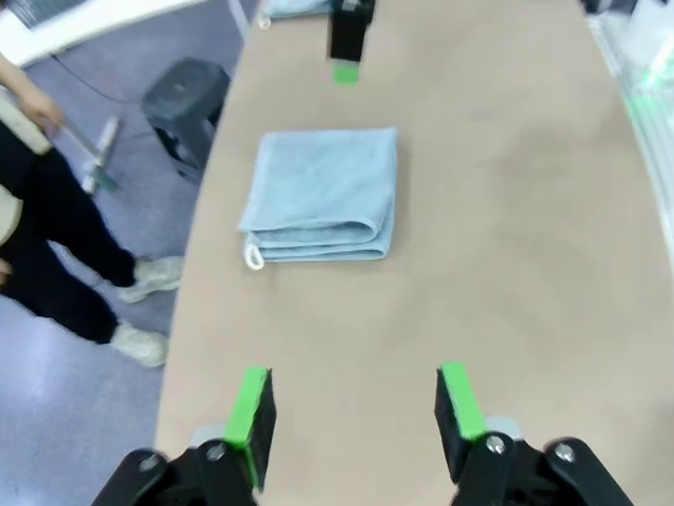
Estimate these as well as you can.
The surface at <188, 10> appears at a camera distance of 237.2 cm.
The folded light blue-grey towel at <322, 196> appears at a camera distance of 53.3 cm.
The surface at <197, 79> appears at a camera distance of 138.2 cm.
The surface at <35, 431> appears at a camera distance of 144.5 cm.
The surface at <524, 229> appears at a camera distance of 47.6 cm.
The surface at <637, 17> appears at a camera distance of 64.4 cm.
